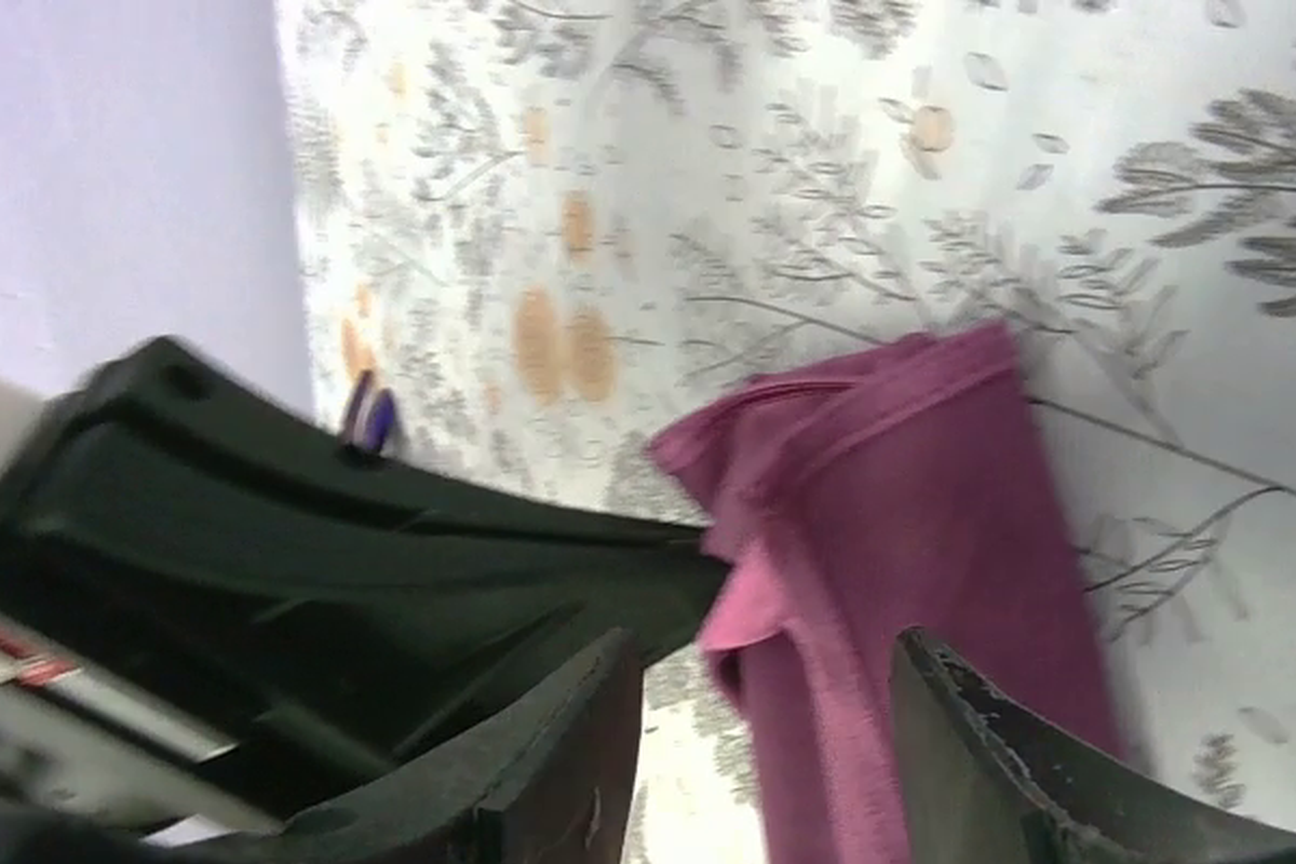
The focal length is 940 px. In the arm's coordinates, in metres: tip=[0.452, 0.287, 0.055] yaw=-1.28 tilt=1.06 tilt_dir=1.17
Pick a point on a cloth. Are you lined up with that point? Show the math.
Cloth: pixel (865, 465)
Spot straight below the gripper: (854, 617)
Gap right in the image ≈ -0.005 m
Gap up in the image ≈ 0.025 m
Image right, in the arm's axes = (cos(yaw), sin(yaw)) = (cos(-1.28), sin(-1.28)) = (0.287, -0.958)
Image up, in the arm's axes = (-sin(yaw), cos(yaw)) = (0.958, 0.287)
Move = gap right × image right + gap up × image up = -0.005 × (0.287, -0.958) + 0.025 × (0.958, 0.287) = (0.023, 0.012) m
New position = tip + move = (0.452, 0.287) + (0.023, 0.012) = (0.475, 0.299) m
Distance to move = √(0.023² + 0.012²) = 0.026 m
Lined up (within 0.02 m)? 0.026 ≥ 0.02, so no
